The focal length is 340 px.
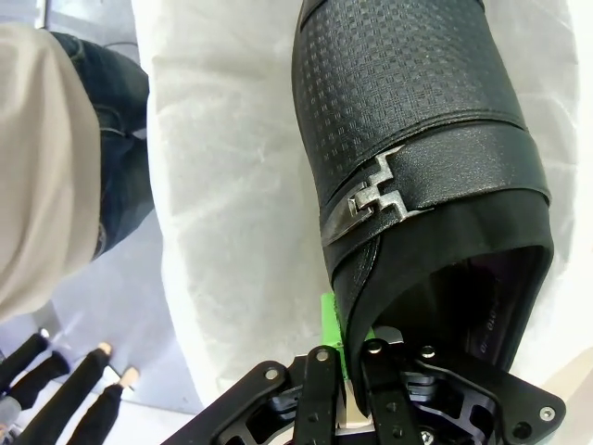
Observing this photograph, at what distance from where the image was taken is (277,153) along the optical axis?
17.4cm

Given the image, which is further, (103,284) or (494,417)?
(103,284)

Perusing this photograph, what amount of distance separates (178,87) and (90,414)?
1888 mm

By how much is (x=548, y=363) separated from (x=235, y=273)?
214 mm

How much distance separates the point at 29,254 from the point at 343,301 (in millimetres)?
323

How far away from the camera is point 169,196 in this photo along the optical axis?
153mm

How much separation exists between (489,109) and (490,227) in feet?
0.128

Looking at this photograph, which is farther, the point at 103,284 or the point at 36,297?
the point at 103,284

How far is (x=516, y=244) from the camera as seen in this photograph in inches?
3.22

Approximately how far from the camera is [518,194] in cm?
8.4

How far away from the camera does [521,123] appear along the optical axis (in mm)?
93

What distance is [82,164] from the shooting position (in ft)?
1.066

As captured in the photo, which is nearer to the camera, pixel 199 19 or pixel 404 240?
pixel 404 240

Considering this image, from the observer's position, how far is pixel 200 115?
152 millimetres

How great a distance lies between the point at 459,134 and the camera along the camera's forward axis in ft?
0.297

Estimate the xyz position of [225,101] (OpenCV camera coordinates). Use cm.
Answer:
(-3.6, -6.3, 15.6)

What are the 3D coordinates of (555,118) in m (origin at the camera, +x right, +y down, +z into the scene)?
(0.135, -0.058, 0.134)
